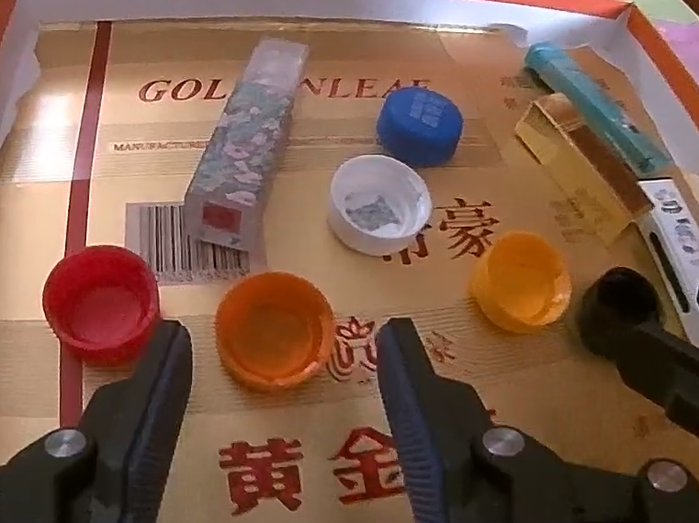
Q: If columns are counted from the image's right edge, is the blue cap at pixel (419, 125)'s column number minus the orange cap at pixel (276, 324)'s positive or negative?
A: Negative.
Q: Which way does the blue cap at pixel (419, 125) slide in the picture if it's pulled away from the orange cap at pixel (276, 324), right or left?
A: Right.
